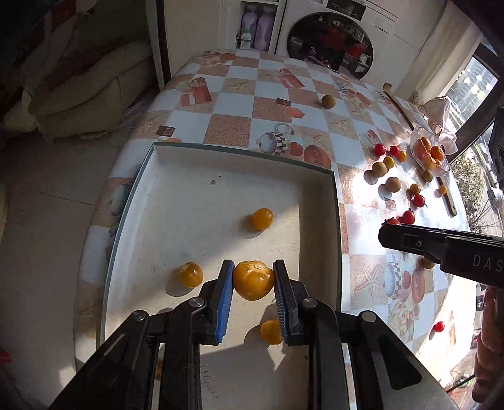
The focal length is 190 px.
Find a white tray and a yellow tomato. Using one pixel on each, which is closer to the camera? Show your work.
White tray: at (333, 202), depth ≈ 19.1 cm
Yellow tomato: at (252, 280), depth ≈ 10.6 cm
Depths: 10.6 < 19.1
Answer: yellow tomato
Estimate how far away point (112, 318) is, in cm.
13.1
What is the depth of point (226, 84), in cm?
30.4
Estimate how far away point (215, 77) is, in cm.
31.1
